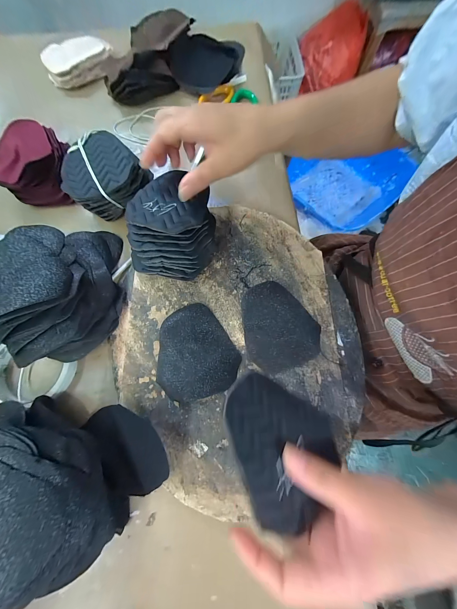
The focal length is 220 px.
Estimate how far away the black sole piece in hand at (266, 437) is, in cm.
16.1
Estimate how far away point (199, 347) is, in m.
0.24
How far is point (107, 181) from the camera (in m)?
0.27
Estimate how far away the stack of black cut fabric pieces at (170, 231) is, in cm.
25.2
